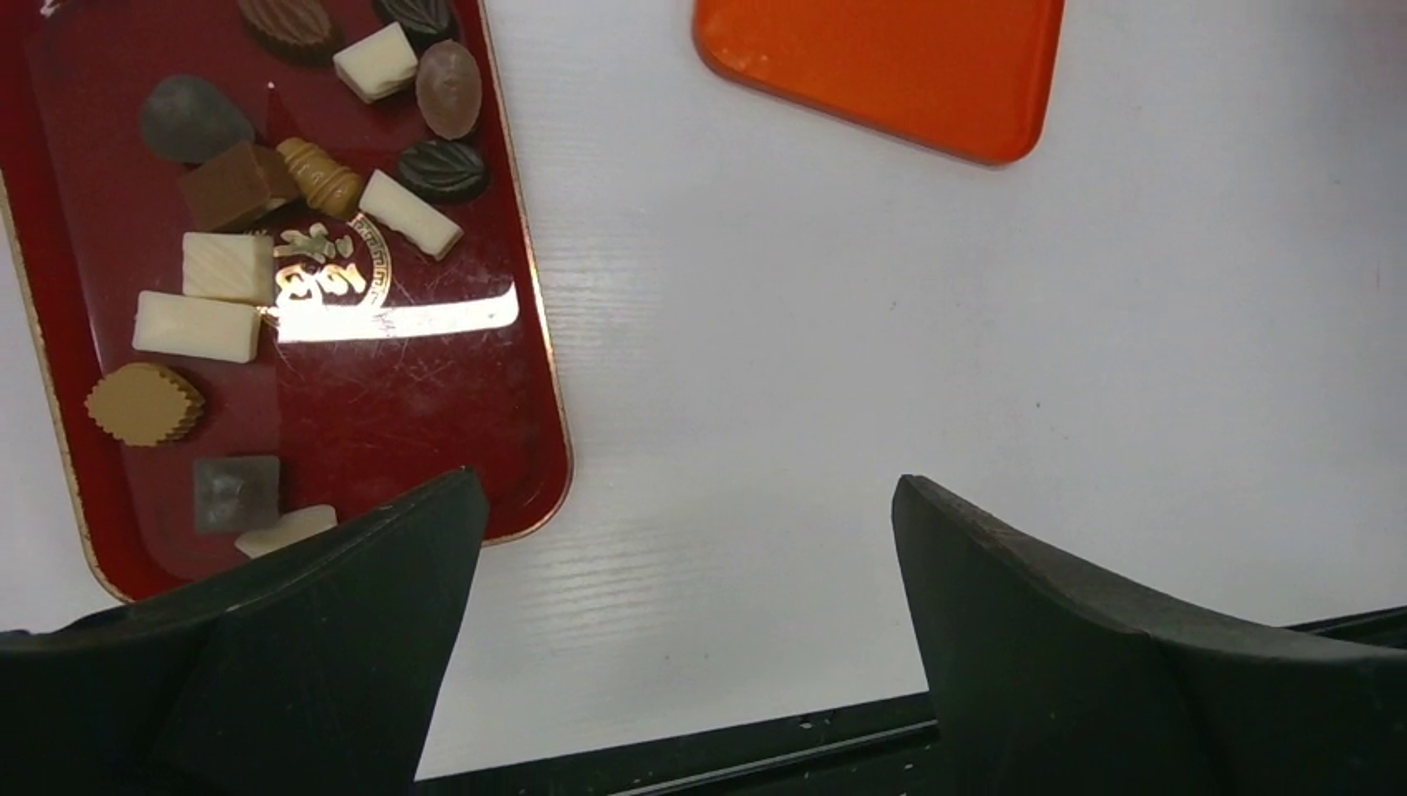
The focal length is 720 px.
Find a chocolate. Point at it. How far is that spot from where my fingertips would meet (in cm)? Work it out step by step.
Where the fingertips would meet: at (690, 485), depth ≈ 14.9 cm
Chocolate: at (198, 125), depth ≈ 25.1 cm
Forward = object depth − fingertip depth = 25.1 − 14.9 = 10.2 cm
Right of the fingertips ≈ -17.7 cm
Down from the fingertips ≈ -11.6 cm
Distance = √(forward² + right² + down²) = √(10.2² + (-17.7)² + (-11.6)²) = 23.5 cm
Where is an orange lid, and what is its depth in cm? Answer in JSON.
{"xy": [925, 67], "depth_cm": 35.2}
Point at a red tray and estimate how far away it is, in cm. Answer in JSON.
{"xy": [397, 407], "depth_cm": 28.8}
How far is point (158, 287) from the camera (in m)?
0.264
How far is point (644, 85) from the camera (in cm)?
31.6
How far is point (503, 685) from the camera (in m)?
0.301
